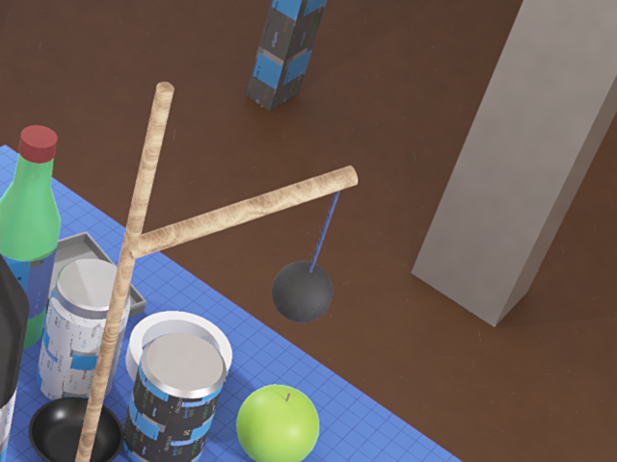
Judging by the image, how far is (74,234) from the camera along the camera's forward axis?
54.14 inches

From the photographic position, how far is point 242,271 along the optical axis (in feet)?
7.796

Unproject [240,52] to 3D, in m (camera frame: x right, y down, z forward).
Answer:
(-0.148, -0.390, 2.906)

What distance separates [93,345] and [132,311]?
6.25 inches

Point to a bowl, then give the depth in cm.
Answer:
(65, 430), 117.7 cm

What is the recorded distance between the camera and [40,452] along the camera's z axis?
3.711ft

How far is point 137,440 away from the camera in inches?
45.40

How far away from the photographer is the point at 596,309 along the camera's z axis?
2.548 m

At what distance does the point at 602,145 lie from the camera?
299.0cm

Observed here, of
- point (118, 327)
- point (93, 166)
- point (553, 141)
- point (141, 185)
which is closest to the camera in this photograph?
point (141, 185)

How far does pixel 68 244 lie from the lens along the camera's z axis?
135.3cm

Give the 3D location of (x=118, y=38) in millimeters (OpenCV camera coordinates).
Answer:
(-405, -411, 2829)

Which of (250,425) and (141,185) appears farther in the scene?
(250,425)

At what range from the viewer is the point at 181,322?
129.0cm

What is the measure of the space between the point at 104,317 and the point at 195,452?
0.483 ft

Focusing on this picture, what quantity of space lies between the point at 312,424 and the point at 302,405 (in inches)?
0.77

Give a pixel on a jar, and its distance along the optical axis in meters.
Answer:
[78, 329], 1.132 meters

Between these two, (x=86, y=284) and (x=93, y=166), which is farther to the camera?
(x=93, y=166)

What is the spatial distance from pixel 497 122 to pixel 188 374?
4.028ft
